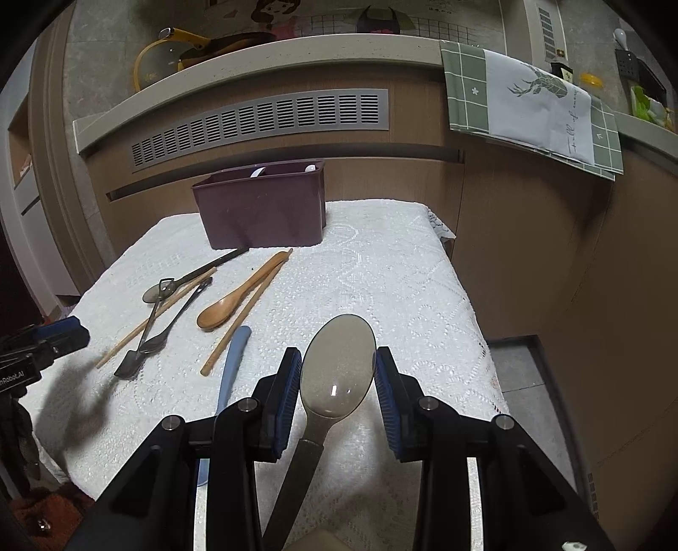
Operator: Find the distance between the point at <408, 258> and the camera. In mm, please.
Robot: 312
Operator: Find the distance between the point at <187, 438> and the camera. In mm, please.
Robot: 61
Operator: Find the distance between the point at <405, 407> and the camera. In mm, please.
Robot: 77
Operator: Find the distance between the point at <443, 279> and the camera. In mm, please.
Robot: 277
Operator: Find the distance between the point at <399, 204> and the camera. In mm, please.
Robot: 459
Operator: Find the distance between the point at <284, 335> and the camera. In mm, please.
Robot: 230
